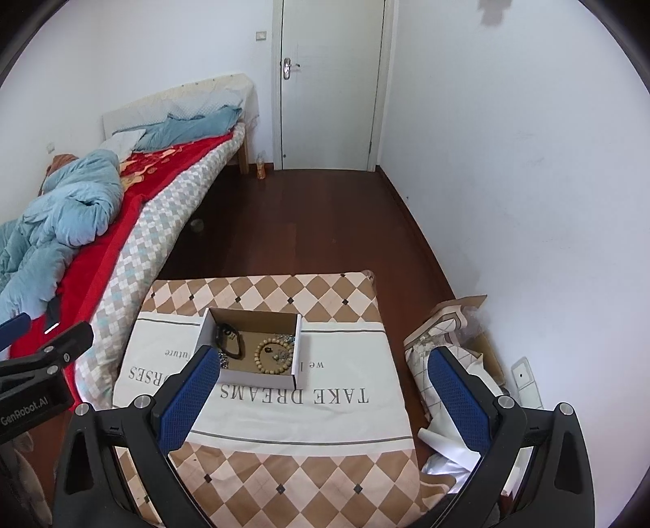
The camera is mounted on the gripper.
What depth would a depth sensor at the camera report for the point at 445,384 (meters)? 0.09 m.
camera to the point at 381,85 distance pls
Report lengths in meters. 1.60 m.
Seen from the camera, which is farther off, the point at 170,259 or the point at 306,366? The point at 170,259.
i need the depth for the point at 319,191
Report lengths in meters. 1.87 m.
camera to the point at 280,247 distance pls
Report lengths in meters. 1.37 m.
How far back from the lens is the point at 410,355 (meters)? 0.75 m.
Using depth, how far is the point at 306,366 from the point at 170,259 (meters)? 1.22 m.
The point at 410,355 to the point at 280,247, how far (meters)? 0.91 m.
